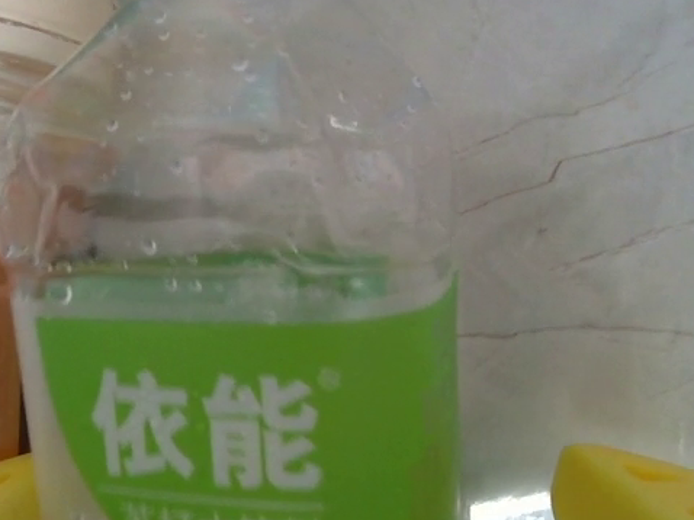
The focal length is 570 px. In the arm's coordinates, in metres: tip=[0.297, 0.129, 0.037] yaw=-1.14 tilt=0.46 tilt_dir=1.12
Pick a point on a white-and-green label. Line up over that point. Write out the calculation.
White-and-green label: at (272, 464)
Going straight down, the gripper lands at: (314, 477)
Offset right in the image ≈ 0.004 m
Offset up in the image ≈ 0.017 m
Image right, in the arm's axes = (cos(yaw), sin(yaw)) = (cos(-1.14), sin(-1.14)) = (0.418, -0.909)
Image up, in the arm's axes = (-sin(yaw), cos(yaw)) = (0.909, 0.418)
Move = offset right * image right + offset up * image up = 0.004 * (0.418, -0.909) + 0.017 * (0.909, 0.418) = (0.017, 0.003) m
Goal = tip + move = (0.297, 0.129) + (0.017, 0.003) = (0.314, 0.132) m
Distance to move = sqrt(0.017^2 + 0.003^2) = 0.017 m
Already lined up (within 0.02 m)? 0.017 < 0.02, so yes
